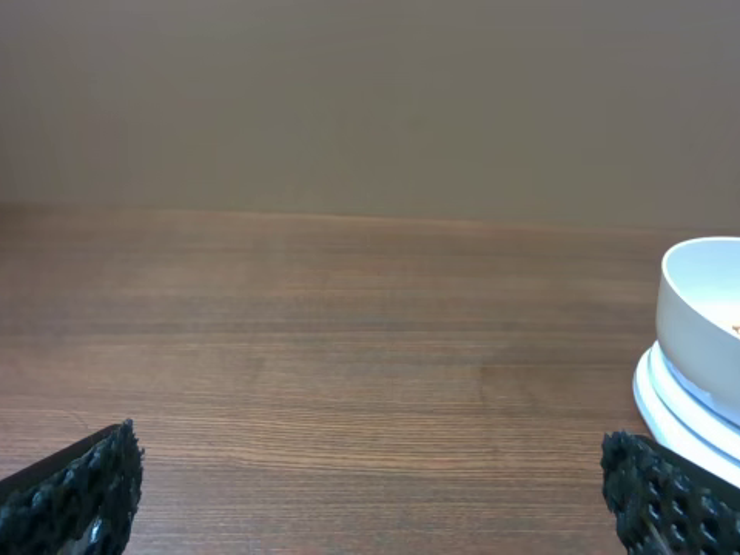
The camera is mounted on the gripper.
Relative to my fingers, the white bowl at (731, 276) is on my right.
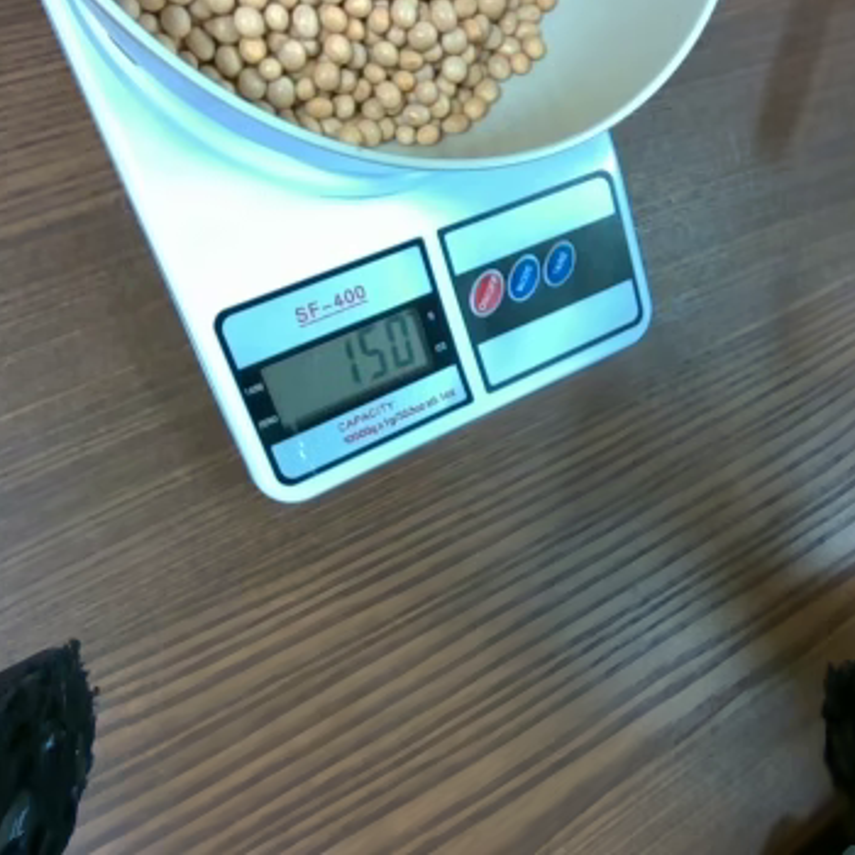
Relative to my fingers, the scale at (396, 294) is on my left.
